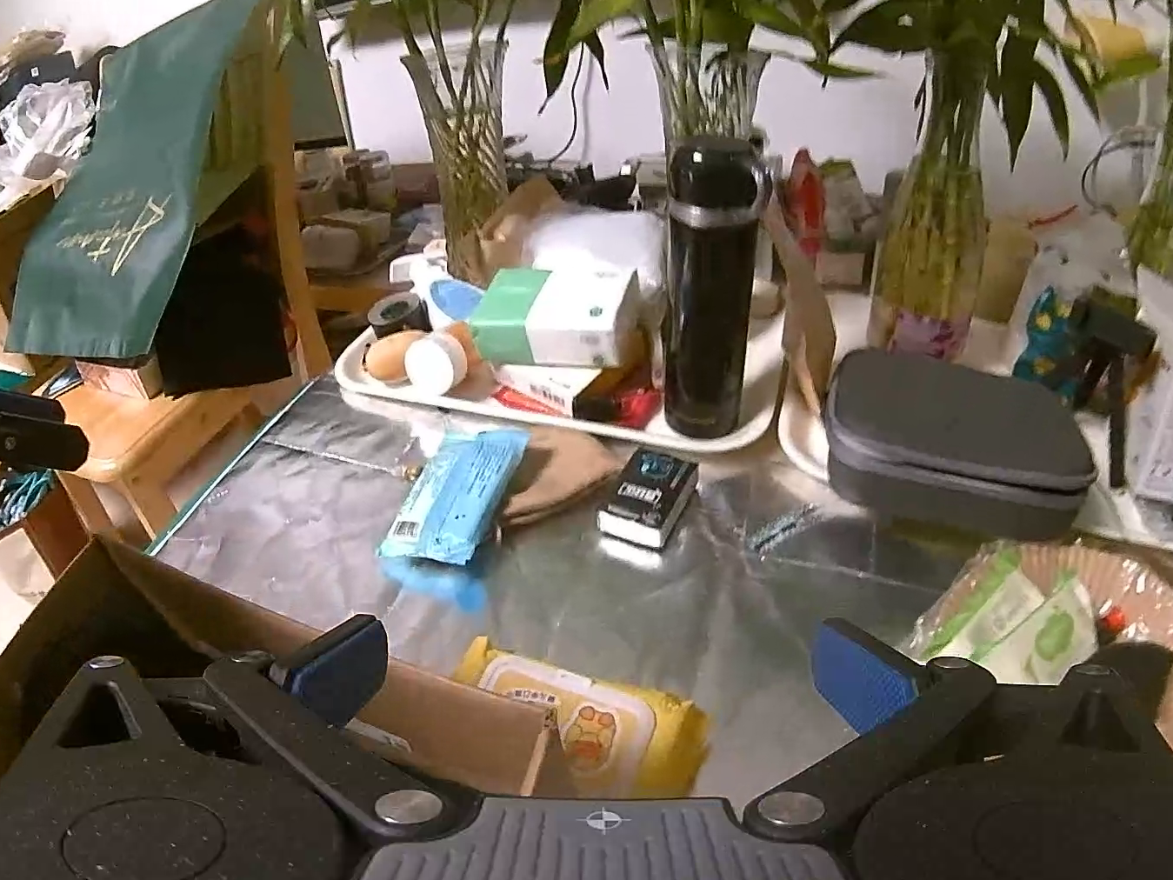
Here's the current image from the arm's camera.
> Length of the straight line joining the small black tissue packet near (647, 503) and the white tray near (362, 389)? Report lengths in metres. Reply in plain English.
The small black tissue packet near (647, 503) and the white tray near (362, 389) sit about 0.321 m from each other.
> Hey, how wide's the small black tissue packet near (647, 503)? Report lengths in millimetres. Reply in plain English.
A grasp on the small black tissue packet near (647, 503) requires a jaw opening of about 52 mm.
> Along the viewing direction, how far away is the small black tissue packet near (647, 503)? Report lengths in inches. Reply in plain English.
The small black tissue packet near (647, 503) appears at a camera distance of 17.9 in.
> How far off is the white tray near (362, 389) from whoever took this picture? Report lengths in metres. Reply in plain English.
From where the picture was taken, the white tray near (362, 389) is about 0.604 m away.
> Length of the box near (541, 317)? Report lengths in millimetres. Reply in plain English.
End to end, the box near (541, 317) spans about 142 mm.
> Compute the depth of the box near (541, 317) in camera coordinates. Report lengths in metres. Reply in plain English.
In this image, the depth of the box near (541, 317) is roughly 0.531 m.
